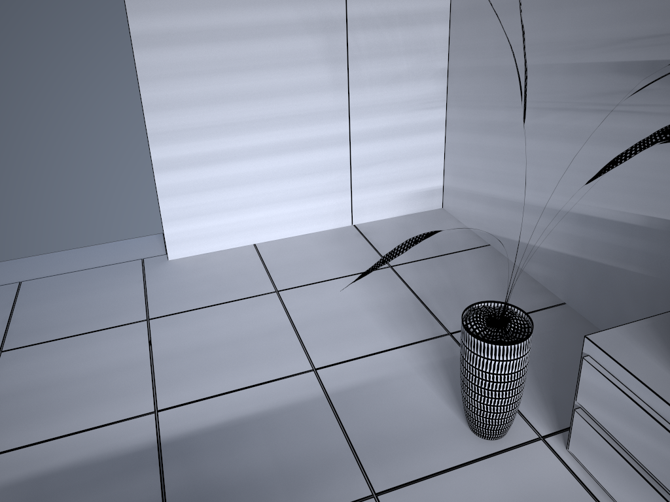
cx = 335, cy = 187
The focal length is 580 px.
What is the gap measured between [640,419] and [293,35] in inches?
86.9

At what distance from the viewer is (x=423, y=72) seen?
10.6ft

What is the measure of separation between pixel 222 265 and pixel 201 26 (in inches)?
48.0

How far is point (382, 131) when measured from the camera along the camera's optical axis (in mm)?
3275

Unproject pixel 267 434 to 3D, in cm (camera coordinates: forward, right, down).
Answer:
(198, -23, 85)

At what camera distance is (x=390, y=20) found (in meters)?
3.06

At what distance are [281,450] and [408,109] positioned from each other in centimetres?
199

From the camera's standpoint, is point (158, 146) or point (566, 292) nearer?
point (566, 292)

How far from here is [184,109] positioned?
9.39 ft

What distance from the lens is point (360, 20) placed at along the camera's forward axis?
9.84 ft

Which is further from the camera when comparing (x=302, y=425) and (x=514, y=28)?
(x=514, y=28)

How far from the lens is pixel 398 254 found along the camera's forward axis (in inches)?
65.8

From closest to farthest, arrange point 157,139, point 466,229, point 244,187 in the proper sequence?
point 157,139 → point 244,187 → point 466,229

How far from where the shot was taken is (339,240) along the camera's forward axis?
3.26 meters

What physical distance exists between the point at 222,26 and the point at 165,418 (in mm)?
1757

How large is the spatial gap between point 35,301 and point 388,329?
1710 mm

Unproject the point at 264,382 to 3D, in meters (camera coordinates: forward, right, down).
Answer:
(2.21, -0.27, 0.75)

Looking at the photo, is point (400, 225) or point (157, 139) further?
point (400, 225)

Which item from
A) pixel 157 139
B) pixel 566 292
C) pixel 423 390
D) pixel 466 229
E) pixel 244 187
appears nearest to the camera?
pixel 423 390

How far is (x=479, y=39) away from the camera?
293cm

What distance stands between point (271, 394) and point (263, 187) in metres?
1.27

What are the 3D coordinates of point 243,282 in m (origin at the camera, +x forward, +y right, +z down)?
(2.89, -0.46, 0.48)

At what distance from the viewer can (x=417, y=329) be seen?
2.48 metres
